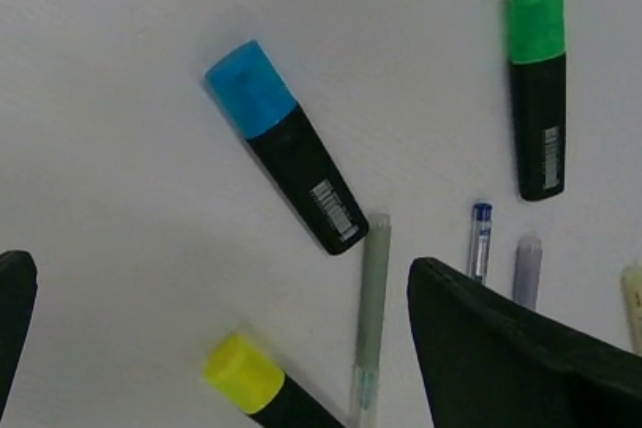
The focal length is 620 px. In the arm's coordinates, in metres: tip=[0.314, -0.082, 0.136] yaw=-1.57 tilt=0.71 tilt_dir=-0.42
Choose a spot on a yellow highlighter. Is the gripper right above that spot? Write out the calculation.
Yellow highlighter: pixel (241, 371)
Where the gripper would land: (135, 170)
Offset right in the picture ≈ 0.041 m
Offset up in the picture ≈ -0.092 m
Picture right, in the arm's axes = (cos(yaw), sin(yaw)) = (cos(-1.57), sin(-1.57)) = (0.001, -1.000)
Picture up, in the arm's axes = (-sin(yaw), cos(yaw)) = (1.000, 0.001)
Move = offset right * picture right + offset up * picture up = 0.041 * (0.001, -1.000) + (-0.092) * (1.000, 0.001) = (-0.092, -0.041) m
Target = tip + move = (0.314, -0.082) + (-0.092, -0.041) = (0.222, -0.123) m
Length of the move = sqrt((-0.092)^2 + (-0.041)^2) = 0.101 m
Lined up (within 0.02 m)? 0.101 >= 0.02, so no
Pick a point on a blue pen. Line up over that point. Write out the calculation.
Blue pen: pixel (484, 210)
Where the gripper would land: (135, 170)
Offset right in the picture ≈ 0.173 m
Offset up in the picture ≈ -0.030 m
Picture right, in the arm's axes = (cos(yaw), sin(yaw)) = (cos(-1.57), sin(-1.57)) = (0.001, -1.000)
Picture up, in the arm's axes = (-sin(yaw), cos(yaw)) = (1.000, 0.001)
Move = offset right * picture right + offset up * picture up = 0.173 * (0.001, -1.000) + (-0.030) * (1.000, 0.001) = (-0.030, -0.173) m
Target = tip + move = (0.314, -0.082) + (-0.030, -0.173) = (0.284, -0.255) m
Length of the move = sqrt((-0.030)^2 + (-0.173)^2) = 0.176 m
Already lined up (within 0.02 m)? 0.176 >= 0.02, so no
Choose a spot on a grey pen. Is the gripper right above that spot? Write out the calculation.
Grey pen: pixel (378, 240)
Where the gripper would land: (135, 170)
Offset right in the picture ≈ 0.113 m
Offset up in the picture ≈ -0.040 m
Picture right, in the arm's axes = (cos(yaw), sin(yaw)) = (cos(-1.57), sin(-1.57)) = (0.001, -1.000)
Picture up, in the arm's axes = (-sin(yaw), cos(yaw)) = (1.000, 0.001)
Move = offset right * picture right + offset up * picture up = 0.113 * (0.001, -1.000) + (-0.040) * (1.000, 0.001) = (-0.040, -0.113) m
Target = tip + move = (0.314, -0.082) + (-0.040, -0.113) = (0.274, -0.195) m
Length of the move = sqrt((-0.040)^2 + (-0.113)^2) = 0.120 m
Lined up (within 0.02 m)? 0.120 >= 0.02, so no
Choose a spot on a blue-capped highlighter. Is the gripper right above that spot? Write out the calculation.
Blue-capped highlighter: pixel (249, 87)
Where the gripper would land: (135, 170)
Offset right in the picture ≈ 0.044 m
Offset up in the picture ≈ 0.035 m
Picture right, in the arm's axes = (cos(yaw), sin(yaw)) = (cos(-1.57), sin(-1.57)) = (0.001, -1.000)
Picture up, in the arm's axes = (-sin(yaw), cos(yaw)) = (1.000, 0.001)
Move = offset right * picture right + offset up * picture up = 0.044 * (0.001, -1.000) + 0.035 * (1.000, 0.001) = (0.035, -0.044) m
Target = tip + move = (0.314, -0.082) + (0.035, -0.044) = (0.349, -0.126) m
Length of the move = sqrt(0.035^2 + (-0.044)^2) = 0.056 m
Lined up (within 0.02 m)? 0.056 >= 0.02, so no
